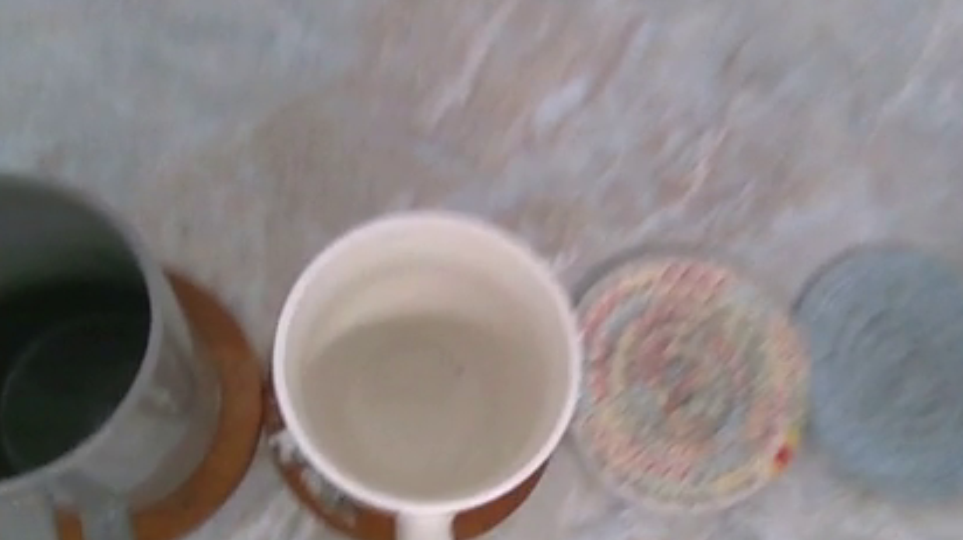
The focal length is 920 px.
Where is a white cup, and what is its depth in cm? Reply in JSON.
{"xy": [421, 365], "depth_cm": 34.5}
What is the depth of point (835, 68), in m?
0.441
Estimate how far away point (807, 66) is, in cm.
43.8
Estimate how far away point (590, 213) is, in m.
0.393
